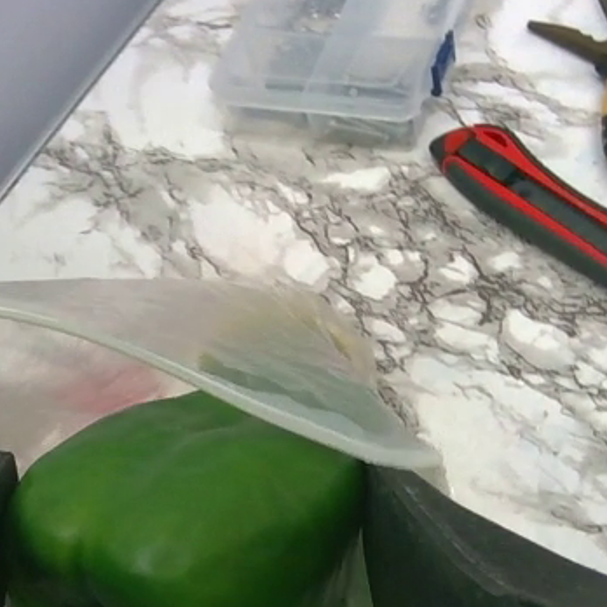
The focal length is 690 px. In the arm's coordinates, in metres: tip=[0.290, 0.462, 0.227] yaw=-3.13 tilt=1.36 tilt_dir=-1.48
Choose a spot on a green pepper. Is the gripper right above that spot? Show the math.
Green pepper: pixel (190, 600)
Spot straight below the gripper: (193, 469)
Error right in the image ≈ 0.012 m
Error up in the image ≈ -0.032 m
Image right, in the arm's axes = (cos(yaw), sin(yaw)) = (cos(-3.13), sin(-3.13)) = (-1.000, -0.012)
Image up, in the arm's axes = (-sin(yaw), cos(yaw)) = (0.012, -1.000)
Move = error right · image right + error up · image up = 0.012 · (-1.000, -0.012) + (-0.032) · (0.012, -1.000) = (-0.012, 0.032) m
New position = tip + move = (0.290, 0.462) + (-0.012, 0.032) = (0.278, 0.494) m
Length of the move = √((-0.012)² + 0.032²) = 0.034 m
Lined up (within 0.02 m)? 0.034 ≥ 0.02, so no
